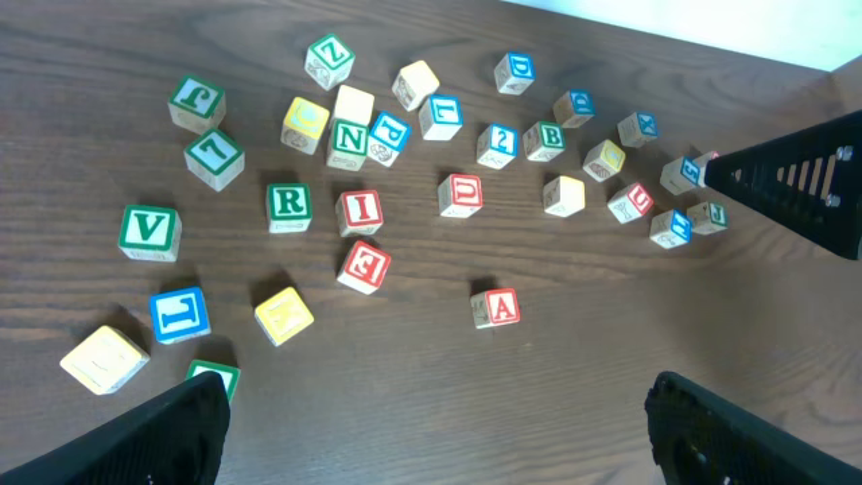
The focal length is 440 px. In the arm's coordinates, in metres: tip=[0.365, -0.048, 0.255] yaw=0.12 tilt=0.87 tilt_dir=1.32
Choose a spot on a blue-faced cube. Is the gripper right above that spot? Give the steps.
Blue-faced cube: at (178, 307)
Going straight down, the gripper lands at: (293, 394)
Gap right in the image ~ -0.081 m
Gap up in the image ~ 0.052 m
Image right, in the arm's axes = (cos(yaw), sin(yaw)) = (cos(0.12), sin(0.12)) = (0.993, 0.120)
Image up, in the arm's axes = (-sin(yaw), cos(yaw)) = (-0.120, 0.993)
Move = gap right * image right + gap up * image up = -0.081 * (0.993, 0.120) + 0.052 * (-0.120, 0.993) = (-0.087, 0.042) m
Target = tip + move = (0.365, -0.048) + (-0.087, 0.042) = (0.278, -0.006) m
Length of the move = sqrt((-0.087)**2 + 0.042**2) = 0.097 m
Lined up (within 0.02 m)? 0.097 >= 0.02, so no
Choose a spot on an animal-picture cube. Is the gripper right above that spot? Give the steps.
Animal-picture cube: at (195, 103)
Going straight down, the gripper lands at: (293, 394)
Gap right in the image ~ -0.097 m
Gap up in the image ~ 0.204 m
Image right, in the arm's axes = (cos(yaw), sin(yaw)) = (cos(0.12), sin(0.12)) = (0.993, 0.120)
Image up, in the arm's axes = (-sin(yaw), cos(yaw)) = (-0.120, 0.993)
Move = gap right * image right + gap up * image up = -0.097 * (0.993, 0.120) + 0.204 * (-0.120, 0.993) = (-0.121, 0.191) m
Target = tip + move = (0.365, -0.048) + (-0.121, 0.191) = (0.244, 0.143) m
Length of the move = sqrt((-0.121)**2 + 0.191**2) = 0.226 m
Lined up (within 0.02 m)? 0.226 >= 0.02, so no
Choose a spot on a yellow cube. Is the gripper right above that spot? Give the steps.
Yellow cube: at (283, 315)
Going straight down, the gripper lands at: (293, 394)
Gap right in the image ~ -0.016 m
Gap up in the image ~ 0.052 m
Image right, in the arm's axes = (cos(yaw), sin(yaw)) = (cos(0.12), sin(0.12)) = (0.993, 0.120)
Image up, in the arm's axes = (-sin(yaw), cos(yaw)) = (-0.120, 0.993)
Move = gap right * image right + gap up * image up = -0.016 * (0.993, 0.120) + 0.052 * (-0.120, 0.993) = (-0.022, 0.050) m
Target = tip + move = (0.365, -0.048) + (-0.022, 0.050) = (0.343, 0.002) m
Length of the move = sqrt((-0.022)**2 + 0.050**2) = 0.055 m
Lined up (within 0.02 m)? 0.055 >= 0.02, so no
